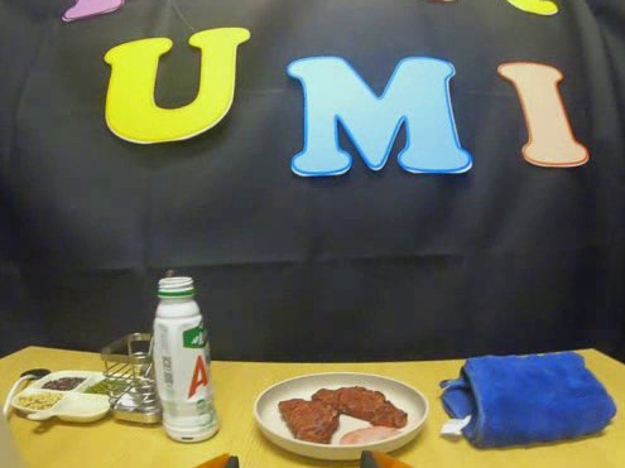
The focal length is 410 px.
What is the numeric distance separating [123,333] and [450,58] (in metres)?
0.917

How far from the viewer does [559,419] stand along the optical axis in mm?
340

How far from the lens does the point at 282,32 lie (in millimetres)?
771

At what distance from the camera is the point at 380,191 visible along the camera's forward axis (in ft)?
2.446

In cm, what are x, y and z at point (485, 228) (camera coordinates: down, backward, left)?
(-2.0, -73.6, -32.5)

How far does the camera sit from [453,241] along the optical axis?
0.737m

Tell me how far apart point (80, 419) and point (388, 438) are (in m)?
0.376

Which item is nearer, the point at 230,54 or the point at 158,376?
the point at 158,376

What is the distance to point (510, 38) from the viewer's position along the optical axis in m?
0.755

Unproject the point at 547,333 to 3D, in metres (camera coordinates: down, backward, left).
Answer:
(0.215, -0.726, -0.484)

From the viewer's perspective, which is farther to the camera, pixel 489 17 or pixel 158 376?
pixel 489 17

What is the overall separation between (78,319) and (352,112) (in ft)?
2.339

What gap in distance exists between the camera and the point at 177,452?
1.222 feet

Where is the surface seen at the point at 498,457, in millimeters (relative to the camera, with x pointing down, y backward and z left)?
(255, -335, -196)

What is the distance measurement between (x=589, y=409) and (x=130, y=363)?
54.1cm

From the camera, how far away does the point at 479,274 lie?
28.89 inches

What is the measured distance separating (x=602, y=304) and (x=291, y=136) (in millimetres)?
757

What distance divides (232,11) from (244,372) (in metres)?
0.842

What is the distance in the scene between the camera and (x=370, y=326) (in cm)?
73.5

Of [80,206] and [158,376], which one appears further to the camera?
[80,206]

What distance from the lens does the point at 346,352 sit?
73.3cm
